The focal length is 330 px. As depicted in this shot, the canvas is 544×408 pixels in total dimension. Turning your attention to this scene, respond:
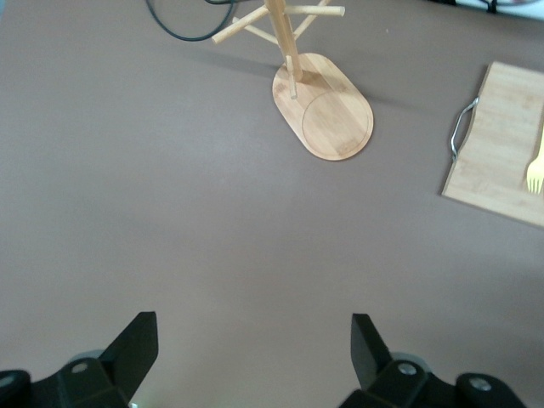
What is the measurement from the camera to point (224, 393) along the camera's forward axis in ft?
2.131

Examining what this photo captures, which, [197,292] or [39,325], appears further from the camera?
[39,325]

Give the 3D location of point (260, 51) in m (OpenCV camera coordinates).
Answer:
(-0.027, -0.304, 0.638)

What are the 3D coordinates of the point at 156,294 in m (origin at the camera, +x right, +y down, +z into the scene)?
(-0.241, 0.178, 0.673)

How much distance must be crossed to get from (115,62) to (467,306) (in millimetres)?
836

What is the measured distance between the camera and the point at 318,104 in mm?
610

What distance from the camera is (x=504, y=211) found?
55.2 cm

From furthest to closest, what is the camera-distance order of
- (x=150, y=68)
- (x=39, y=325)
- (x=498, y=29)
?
(x=39, y=325) > (x=150, y=68) > (x=498, y=29)

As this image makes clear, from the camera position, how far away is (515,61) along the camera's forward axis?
1.833 ft

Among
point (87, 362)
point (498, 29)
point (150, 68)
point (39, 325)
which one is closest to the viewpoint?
point (87, 362)

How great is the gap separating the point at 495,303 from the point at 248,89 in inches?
23.38

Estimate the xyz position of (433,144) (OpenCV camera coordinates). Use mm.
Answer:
(284, -112, 584)

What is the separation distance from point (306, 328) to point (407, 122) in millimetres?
423

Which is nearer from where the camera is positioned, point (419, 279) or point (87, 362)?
point (87, 362)

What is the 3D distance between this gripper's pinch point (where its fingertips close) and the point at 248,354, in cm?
52.9

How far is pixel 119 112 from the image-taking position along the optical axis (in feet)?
2.253

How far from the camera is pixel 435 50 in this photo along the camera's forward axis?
583 millimetres

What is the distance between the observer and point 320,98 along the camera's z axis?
60.9 centimetres

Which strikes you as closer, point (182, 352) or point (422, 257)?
point (422, 257)

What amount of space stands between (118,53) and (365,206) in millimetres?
596

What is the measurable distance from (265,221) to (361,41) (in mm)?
380

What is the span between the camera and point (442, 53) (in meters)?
0.581

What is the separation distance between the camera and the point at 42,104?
0.718 metres

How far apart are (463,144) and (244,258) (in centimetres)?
44.4

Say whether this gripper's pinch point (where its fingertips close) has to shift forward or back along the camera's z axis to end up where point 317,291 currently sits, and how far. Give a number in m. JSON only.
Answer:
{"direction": "forward", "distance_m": 0.455}

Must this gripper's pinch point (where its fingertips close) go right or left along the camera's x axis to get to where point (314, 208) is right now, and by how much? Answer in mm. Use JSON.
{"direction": "right", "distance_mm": 84}

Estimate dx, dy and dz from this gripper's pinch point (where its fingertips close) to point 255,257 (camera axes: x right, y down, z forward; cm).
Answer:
(-2.7, 3.5, 47.4)
